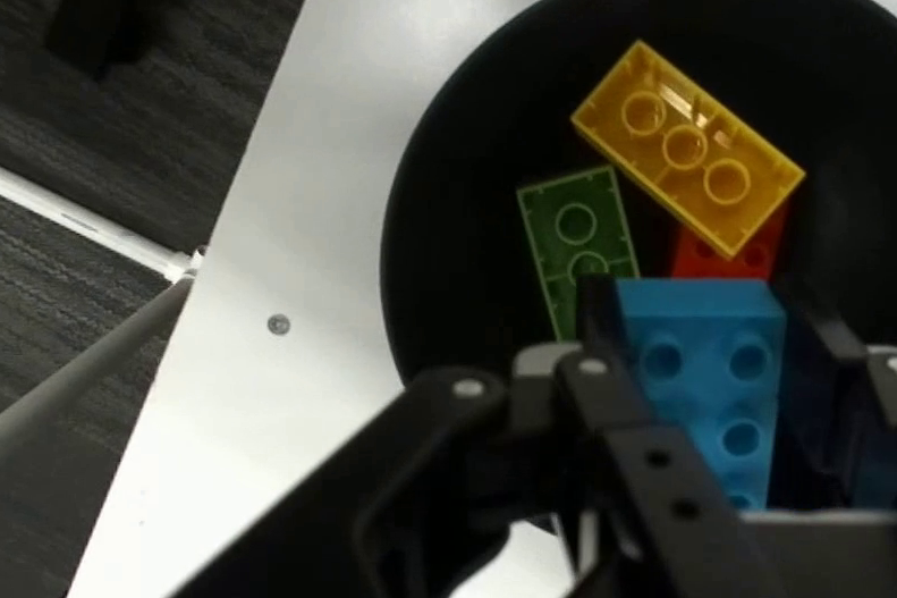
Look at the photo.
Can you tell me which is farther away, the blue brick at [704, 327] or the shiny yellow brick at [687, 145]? the shiny yellow brick
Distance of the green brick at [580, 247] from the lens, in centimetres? It's roughly 26.7 centimetres from the lens.
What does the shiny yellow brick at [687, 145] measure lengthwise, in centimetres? I'd put the shiny yellow brick at [687, 145] at 6.2 centimetres.
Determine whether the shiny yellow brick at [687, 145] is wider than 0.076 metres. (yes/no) No.
